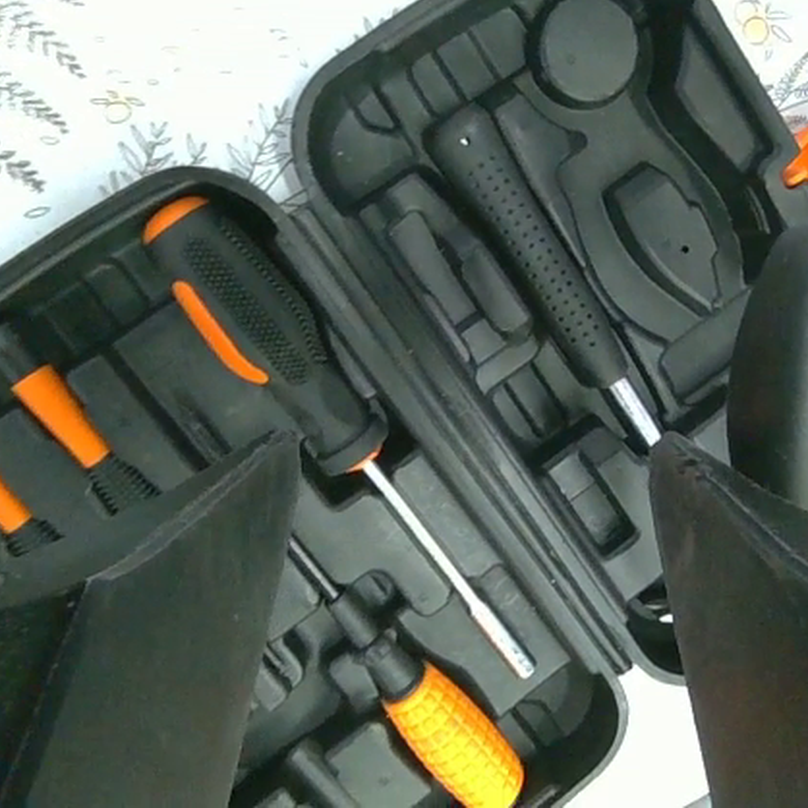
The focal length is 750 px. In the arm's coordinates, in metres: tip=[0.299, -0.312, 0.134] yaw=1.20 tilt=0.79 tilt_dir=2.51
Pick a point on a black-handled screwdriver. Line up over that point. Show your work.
Black-handled screwdriver: pixel (470, 151)
Where the gripper would land: (402, 379)
Offset right in the image ≈ 0.024 m
Offset up in the image ≈ 0.071 m
Image right, in the arm's axes = (cos(yaw), sin(yaw)) = (cos(1.20), sin(1.20)) = (0.362, 0.932)
Image up, in the arm's axes = (-sin(yaw), cos(yaw)) = (-0.932, 0.362)
Move = offset right × image right + offset up × image up = 0.024 × (0.362, 0.932) + 0.071 × (-0.932, 0.362) = (-0.057, 0.048) m
Goal = tip + move = (0.299, -0.312) + (-0.057, 0.048) = (0.242, -0.264) m
Length of the move = √((-0.057)² + 0.048²) = 0.075 m
Already lined up (within 0.02 m)? 0.075 ≥ 0.02, so no
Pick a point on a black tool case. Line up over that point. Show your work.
Black tool case: pixel (586, 39)
Where the gripper would land: (402, 379)
Offset right in the image ≈ 0.063 m
Offset up in the image ≈ 0.110 m
Image right, in the arm's axes = (cos(yaw), sin(yaw)) = (cos(1.20), sin(1.20)) = (0.362, 0.932)
Image up, in the arm's axes = (-sin(yaw), cos(yaw)) = (-0.932, 0.362)
Move = offset right × image right + offset up × image up = 0.063 × (0.362, 0.932) + 0.110 × (-0.932, 0.362) = (-0.080, 0.099) m
Goal = tip + move = (0.299, -0.312) + (-0.080, 0.099) = (0.219, -0.213) m
Length of the move = √((-0.080)² + 0.099²) = 0.127 m
Already lined up (within 0.02 m)? 0.127 ≥ 0.02, so no
